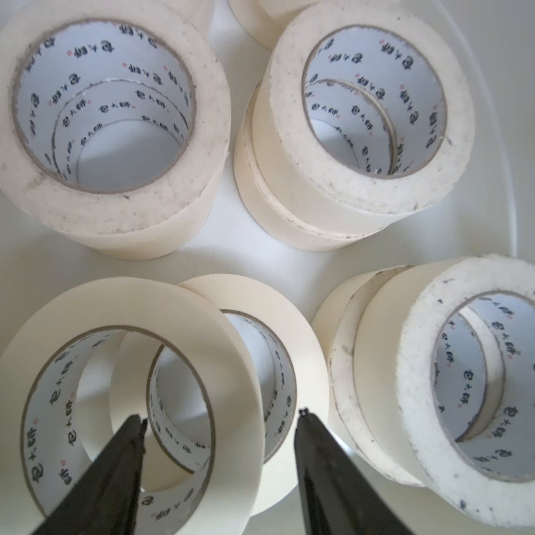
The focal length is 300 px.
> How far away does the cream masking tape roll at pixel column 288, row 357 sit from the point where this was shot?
roughly 16.5 cm
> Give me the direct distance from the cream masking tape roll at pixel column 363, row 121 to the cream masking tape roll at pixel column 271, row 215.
roughly 9.8 cm
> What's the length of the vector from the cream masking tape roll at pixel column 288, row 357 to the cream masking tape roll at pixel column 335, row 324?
roughly 3.4 cm
